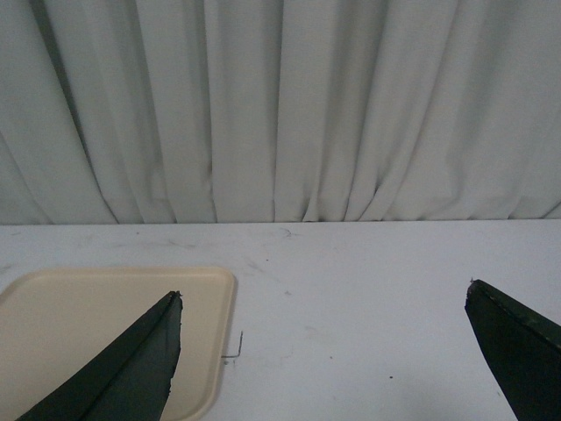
Question: the point at (x=229, y=354) further from lens than the point at (x=126, y=290)
Answer yes or no.
Answer: no

Question: Estimate the distance between the camera and the point at (x=164, y=237).
Answer: ~57.4 cm

Question: Checking: how far is the point at (x=276, y=270) from my camera right now?
Answer: ~50.7 cm

Question: Less than 76 cm from the camera: is that where the point at (x=41, y=159) is? Answer yes or no.
Answer: yes

Question: Work out how far the point at (x=222, y=143) is from the camera's viewpoint.
Answer: ~50.3 cm

Question: In this picture, how far from the camera is the point at (x=407, y=171)?
Answer: ~55.2 cm

Question: What is the direct line distance between the point at (x=222, y=143) and the point at (x=407, y=171)?
Answer: ~29.1 cm

